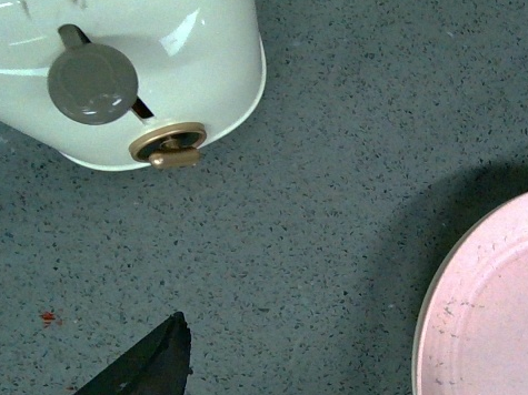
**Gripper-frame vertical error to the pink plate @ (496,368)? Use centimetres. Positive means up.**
-14.1

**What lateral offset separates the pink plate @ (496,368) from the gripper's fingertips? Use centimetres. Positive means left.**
-9.5

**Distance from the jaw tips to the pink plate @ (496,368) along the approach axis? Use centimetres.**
11.5

